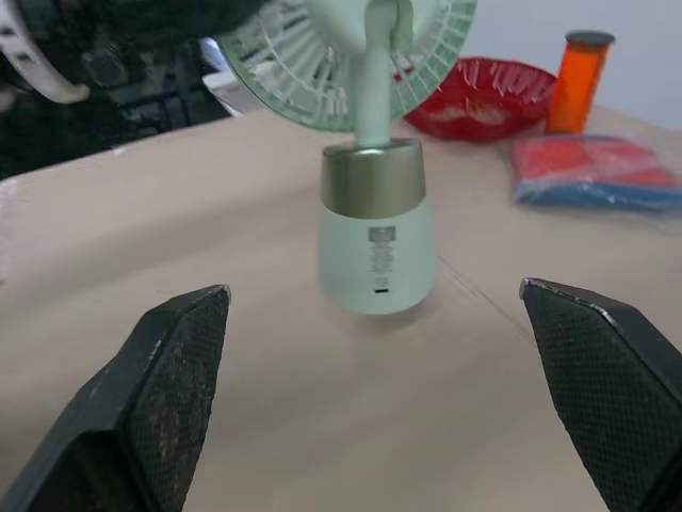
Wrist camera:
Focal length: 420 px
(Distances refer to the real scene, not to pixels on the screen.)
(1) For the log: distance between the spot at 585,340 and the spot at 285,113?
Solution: 20.4 cm
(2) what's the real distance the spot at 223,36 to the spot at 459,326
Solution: 23.8 cm
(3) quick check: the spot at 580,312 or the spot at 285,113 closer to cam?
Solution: the spot at 580,312
